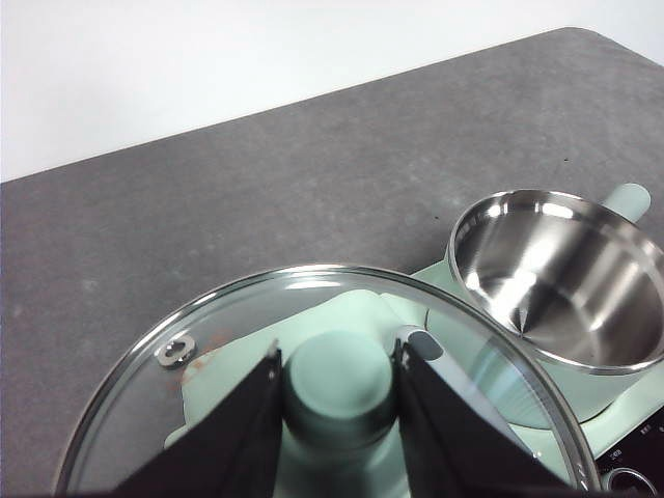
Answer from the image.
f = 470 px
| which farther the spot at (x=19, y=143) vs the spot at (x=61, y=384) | The spot at (x=19, y=143) |
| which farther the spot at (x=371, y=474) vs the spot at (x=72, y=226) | The spot at (x=72, y=226) |
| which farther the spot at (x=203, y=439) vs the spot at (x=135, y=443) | The spot at (x=135, y=443) |
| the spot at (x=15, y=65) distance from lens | 48.3 centimetres |
